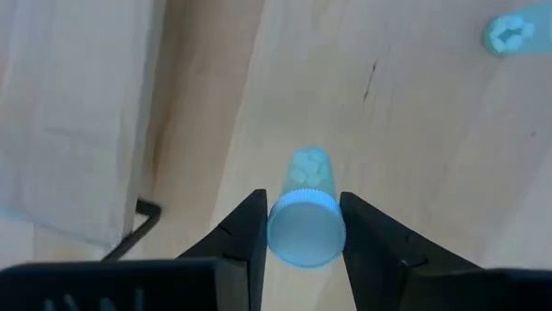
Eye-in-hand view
Where along the depth axis is the spot at <3, 38>, counting from the camera? [cm]
Answer:
16.0 centimetres.
How much distance lies between the spot at <63, 27> and the spot at <261, 6>, point to point? [cm]
Answer:
10.5 centimetres.
What's the camera's distance to the spot at <250, 48>? [cm]
Answer:
18.6 centimetres.
State how much farther from the camera the spot at <261, 6> is than the spot at <63, 27>. [cm]
Answer:
2.6 centimetres.
Is the spot at <39, 81> nearer to the camera than the spot at <304, 186>, or the other way round?
Answer:
The spot at <304, 186>.
